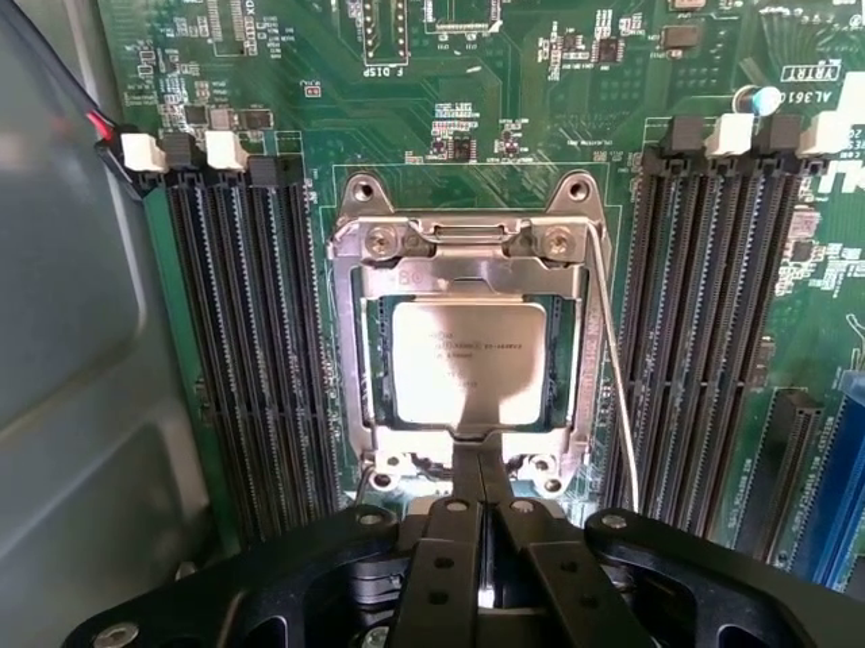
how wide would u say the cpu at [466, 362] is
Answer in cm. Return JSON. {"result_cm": 4.4}
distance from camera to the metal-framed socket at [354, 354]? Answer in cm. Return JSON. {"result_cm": 16.0}
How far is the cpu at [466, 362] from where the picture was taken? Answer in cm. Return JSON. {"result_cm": 15.2}
